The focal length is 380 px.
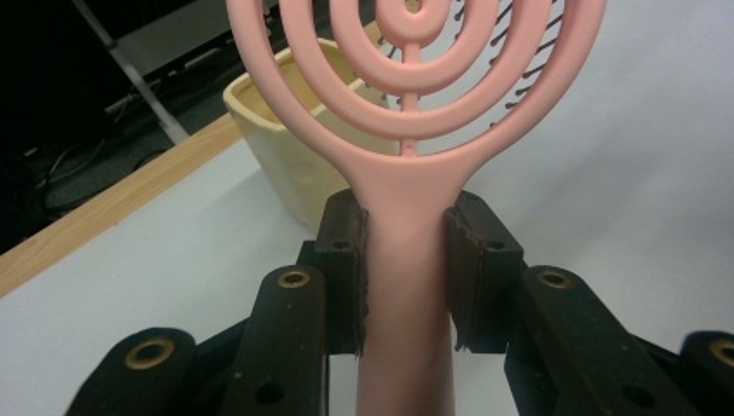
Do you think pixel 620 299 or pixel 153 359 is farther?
pixel 620 299

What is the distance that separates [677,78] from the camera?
0.322 meters

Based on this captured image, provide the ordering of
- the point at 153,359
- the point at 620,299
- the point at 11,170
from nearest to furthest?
the point at 153,359, the point at 620,299, the point at 11,170

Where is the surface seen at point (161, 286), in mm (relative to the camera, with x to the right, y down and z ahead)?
(-161, 62, 294)

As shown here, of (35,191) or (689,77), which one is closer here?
(689,77)

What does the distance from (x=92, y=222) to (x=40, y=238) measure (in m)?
0.060

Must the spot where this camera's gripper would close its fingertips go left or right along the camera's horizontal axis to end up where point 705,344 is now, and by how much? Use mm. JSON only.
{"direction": "right", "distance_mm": 42}

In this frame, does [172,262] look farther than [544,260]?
Yes

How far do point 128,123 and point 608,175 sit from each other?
1991 mm

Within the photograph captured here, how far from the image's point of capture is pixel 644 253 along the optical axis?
23.2cm

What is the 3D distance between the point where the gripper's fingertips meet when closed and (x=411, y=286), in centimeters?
2.7

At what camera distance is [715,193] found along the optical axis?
0.248m

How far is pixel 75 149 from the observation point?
168.7 centimetres

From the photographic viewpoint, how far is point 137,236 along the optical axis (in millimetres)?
337

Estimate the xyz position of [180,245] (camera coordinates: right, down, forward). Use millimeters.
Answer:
(-158, 31, 318)

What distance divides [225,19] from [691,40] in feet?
5.350

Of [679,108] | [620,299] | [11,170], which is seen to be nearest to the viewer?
[620,299]

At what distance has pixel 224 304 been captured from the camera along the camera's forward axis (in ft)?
0.891

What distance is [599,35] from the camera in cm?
38.3

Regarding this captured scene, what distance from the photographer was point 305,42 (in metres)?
0.072

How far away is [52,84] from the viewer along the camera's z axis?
1291mm

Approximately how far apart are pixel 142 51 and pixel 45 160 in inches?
28.99

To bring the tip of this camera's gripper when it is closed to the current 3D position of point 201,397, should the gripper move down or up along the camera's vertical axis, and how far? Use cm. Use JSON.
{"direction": "down", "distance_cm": 2.3}

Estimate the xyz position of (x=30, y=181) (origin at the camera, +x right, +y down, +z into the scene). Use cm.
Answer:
(-136.5, -11.0, 151.1)

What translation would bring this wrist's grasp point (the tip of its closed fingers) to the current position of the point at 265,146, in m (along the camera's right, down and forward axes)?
(-0.070, -0.044, 0.111)

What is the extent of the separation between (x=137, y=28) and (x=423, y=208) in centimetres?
169.5

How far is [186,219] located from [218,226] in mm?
38
